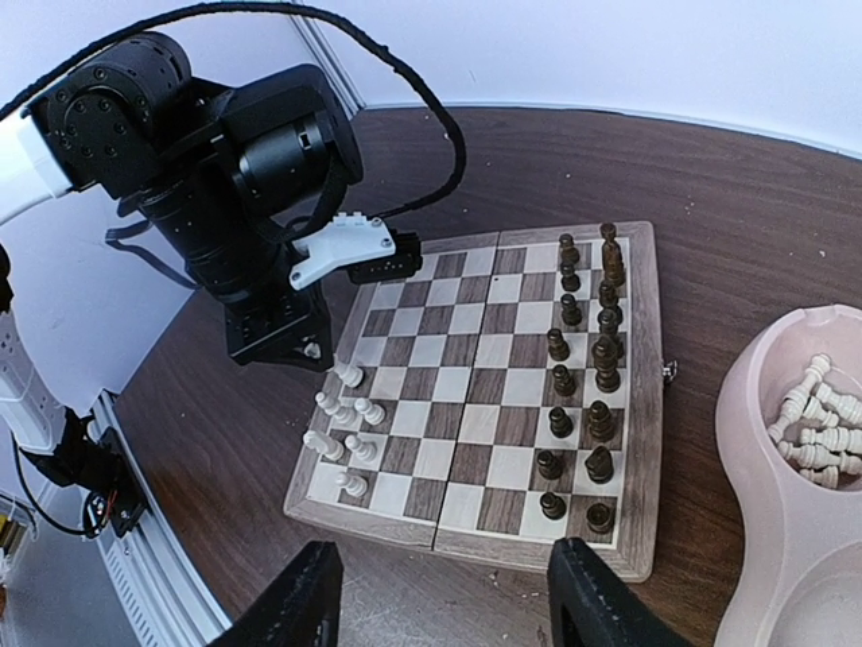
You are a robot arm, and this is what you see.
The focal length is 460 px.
Relative to where the hand is now, is the cream-white rook located at column 315, row 441 left or right?
A: right
B: left
B
how far from the board located at column 447, row 343 are the gripper tips right now
A: 29cm
B: 14cm
A
The cream-white rook located at column 315, row 441 — depth?
A: 33cm
B: 19cm
A
